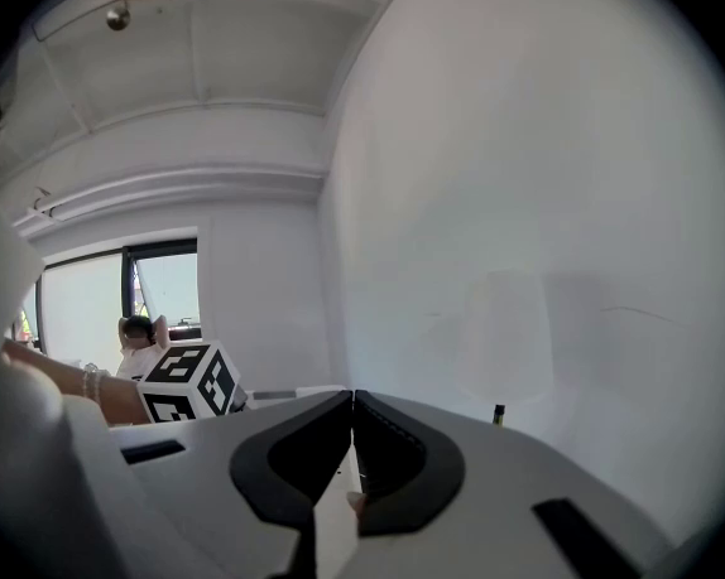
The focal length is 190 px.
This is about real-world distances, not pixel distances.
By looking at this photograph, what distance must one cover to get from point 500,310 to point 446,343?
0.672 feet

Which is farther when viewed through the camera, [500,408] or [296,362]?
[296,362]

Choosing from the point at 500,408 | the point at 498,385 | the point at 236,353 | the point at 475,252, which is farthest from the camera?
the point at 236,353

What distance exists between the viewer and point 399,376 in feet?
2.260

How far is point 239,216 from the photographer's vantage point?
137.7 cm

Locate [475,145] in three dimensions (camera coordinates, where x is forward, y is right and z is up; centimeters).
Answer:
(34.2, 25.5, 32.9)

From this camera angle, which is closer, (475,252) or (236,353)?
(475,252)

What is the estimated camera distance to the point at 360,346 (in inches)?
39.50

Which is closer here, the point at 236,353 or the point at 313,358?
the point at 236,353

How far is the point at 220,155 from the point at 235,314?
1.154 m

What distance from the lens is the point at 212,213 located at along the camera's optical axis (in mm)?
1280

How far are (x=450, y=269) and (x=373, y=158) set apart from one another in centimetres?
59.8

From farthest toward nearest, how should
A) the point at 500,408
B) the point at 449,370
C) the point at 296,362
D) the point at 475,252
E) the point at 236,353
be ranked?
the point at 296,362, the point at 236,353, the point at 449,370, the point at 475,252, the point at 500,408

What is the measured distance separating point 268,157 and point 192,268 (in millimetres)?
1232

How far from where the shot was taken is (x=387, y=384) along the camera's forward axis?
77.1cm

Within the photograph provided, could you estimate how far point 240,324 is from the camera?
53.33 inches

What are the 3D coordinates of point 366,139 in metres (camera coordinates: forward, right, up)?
(0.755, 0.023, 0.690)

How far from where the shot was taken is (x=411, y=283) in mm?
604

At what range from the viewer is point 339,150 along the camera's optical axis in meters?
1.061

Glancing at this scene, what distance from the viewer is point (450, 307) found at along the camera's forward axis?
1.537ft

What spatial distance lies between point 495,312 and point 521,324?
0.052 m

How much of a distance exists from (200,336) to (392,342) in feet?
5.541

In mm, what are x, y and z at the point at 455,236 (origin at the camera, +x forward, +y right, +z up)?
(438, 228, 132)
